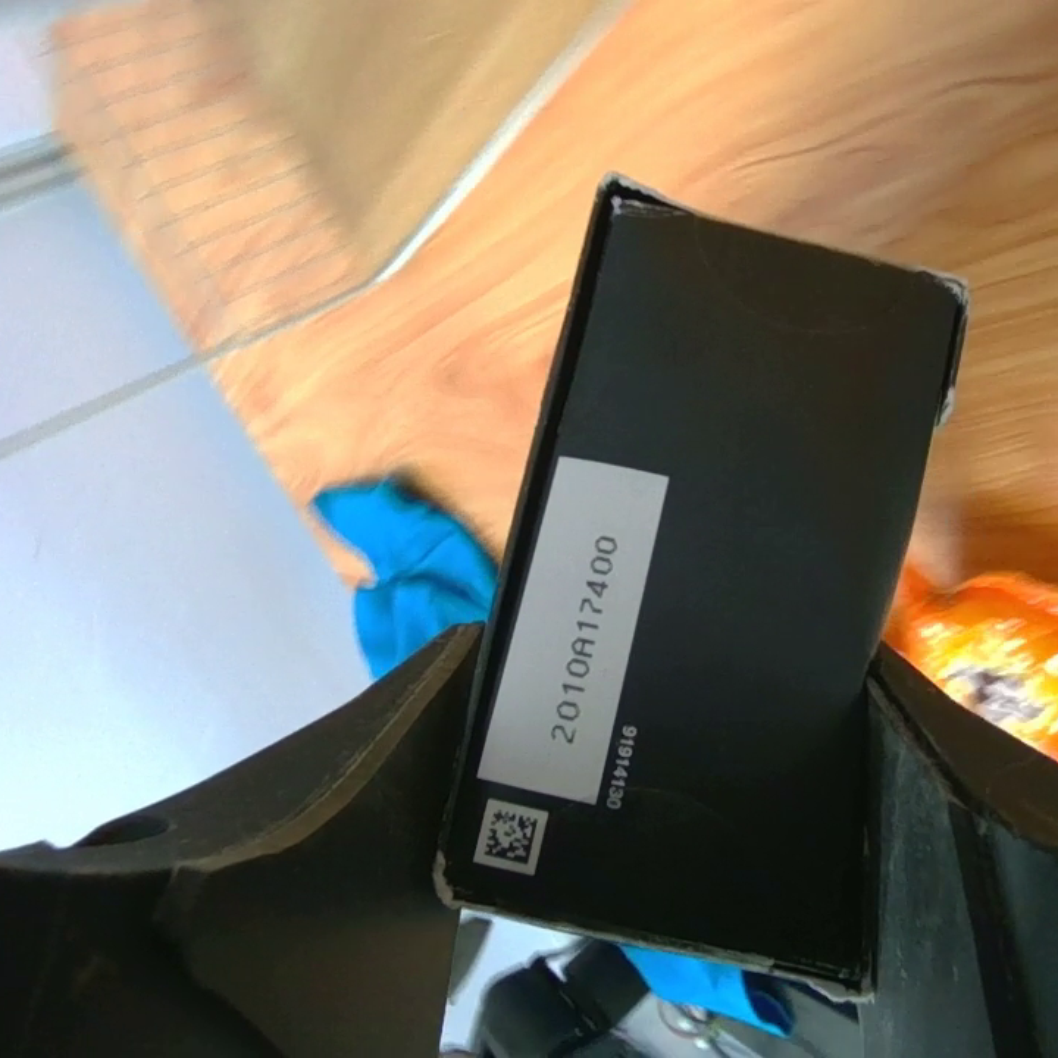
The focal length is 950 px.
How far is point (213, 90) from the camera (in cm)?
48.3
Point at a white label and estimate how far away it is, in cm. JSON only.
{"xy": [575, 626], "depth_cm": 11.5}
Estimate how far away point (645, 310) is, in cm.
12.2
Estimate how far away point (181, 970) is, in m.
0.06
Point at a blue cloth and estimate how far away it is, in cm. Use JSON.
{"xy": [431, 563], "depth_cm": 60.0}
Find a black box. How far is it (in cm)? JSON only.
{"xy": [659, 817], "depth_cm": 11.1}
